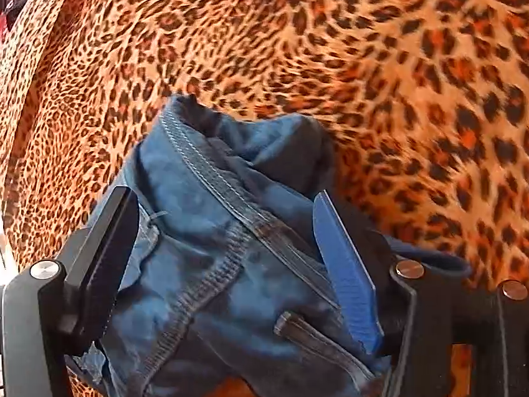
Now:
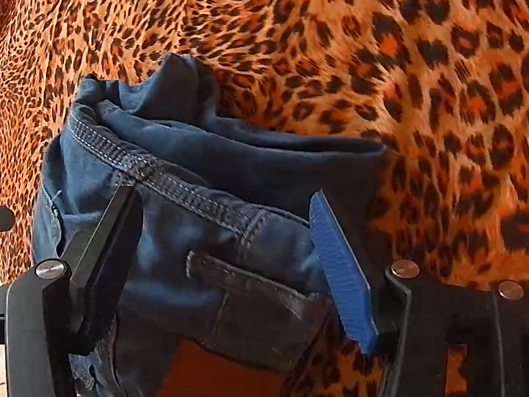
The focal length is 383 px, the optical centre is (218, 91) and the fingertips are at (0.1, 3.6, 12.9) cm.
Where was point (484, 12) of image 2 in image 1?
out of view
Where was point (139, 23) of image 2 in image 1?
[221, 67]
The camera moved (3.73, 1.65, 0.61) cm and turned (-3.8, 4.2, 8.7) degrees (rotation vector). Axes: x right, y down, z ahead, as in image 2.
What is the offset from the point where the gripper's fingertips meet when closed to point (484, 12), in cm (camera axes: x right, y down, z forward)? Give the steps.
In image 1: out of view, so can't triangulate
Estimated depth ≈ 14.7 cm
Right of the camera ≈ 12.7 cm
Down from the camera ≈ -3.8 cm
From the fingertips = (right, down, depth) − fingertips = (12.7, -3.8, 14.7) − (0.1, 3.6, 12.9) = (12.6, -7.4, 1.8) cm
Between the fingers? no
